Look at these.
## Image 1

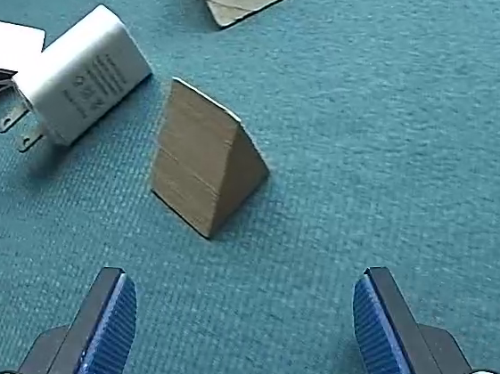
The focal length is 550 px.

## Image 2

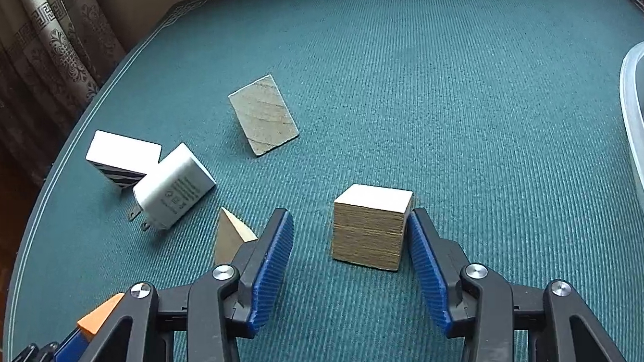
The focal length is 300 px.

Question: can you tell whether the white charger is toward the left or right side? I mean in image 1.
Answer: left

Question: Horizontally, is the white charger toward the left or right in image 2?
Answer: left

